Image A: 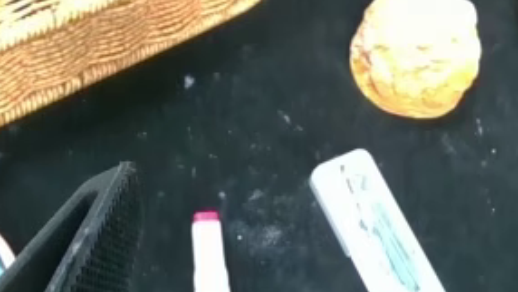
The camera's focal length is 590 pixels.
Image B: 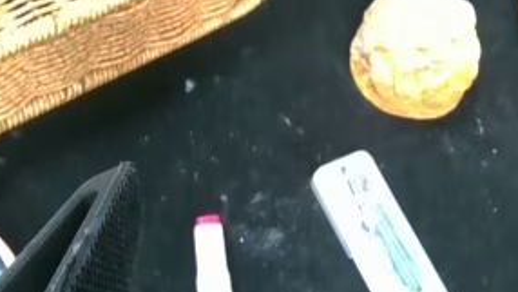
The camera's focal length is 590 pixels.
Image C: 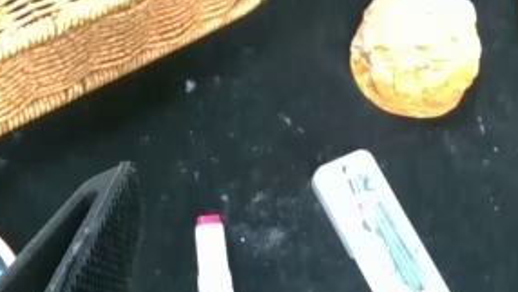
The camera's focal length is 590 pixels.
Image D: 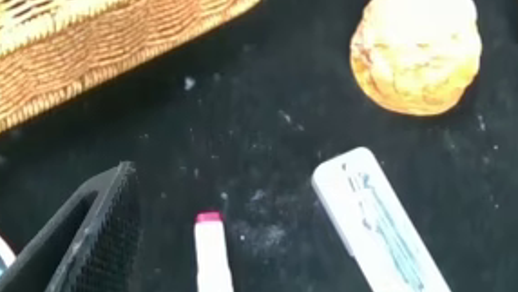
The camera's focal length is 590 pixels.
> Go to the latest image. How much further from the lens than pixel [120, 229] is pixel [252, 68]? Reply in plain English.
Close to 9.0 in.
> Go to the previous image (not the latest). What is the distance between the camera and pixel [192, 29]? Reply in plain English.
It's roughly 13.1 in from the lens.
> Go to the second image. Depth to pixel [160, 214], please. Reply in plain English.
It's about 11.8 in away.
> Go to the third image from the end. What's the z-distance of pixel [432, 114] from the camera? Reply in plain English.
Depth: 13.4 in.
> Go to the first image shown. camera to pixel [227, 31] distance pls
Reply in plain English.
13.7 in or so.
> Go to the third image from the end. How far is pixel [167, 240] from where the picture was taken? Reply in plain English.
The depth is 11.6 in.
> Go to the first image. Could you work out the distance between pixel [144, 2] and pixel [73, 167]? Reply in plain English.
3.4 in
